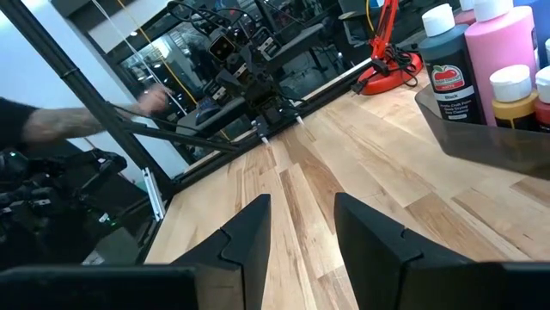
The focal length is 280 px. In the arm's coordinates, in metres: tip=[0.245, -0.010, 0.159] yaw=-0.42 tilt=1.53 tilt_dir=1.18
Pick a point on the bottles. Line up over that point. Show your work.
Bottles: pixel (481, 52)
Going straight down, the gripper lands: below the image
Gap right in the image ≈ 0.178 m
Gap up in the image ≈ 0.188 m
Image right, in the arm's axes = (cos(yaw), sin(yaw)) = (cos(-0.42), sin(-0.42)) = (0.913, -0.408)
Image up, in the arm's axes = (-sin(yaw), cos(yaw)) = (0.408, 0.913)
Move = gap right × image right + gap up × image up = 0.178 × (0.913, -0.408) + 0.188 × (0.408, 0.913) = (0.239, 0.099) m
New position = tip + move = (0.245, -0.010) + (0.239, 0.099) = (0.484, 0.089) m
Length of the move = √(0.239² + 0.099²) = 0.259 m
Lined up to begin with (within 0.02 m)? 0.259 ≥ 0.02, so no
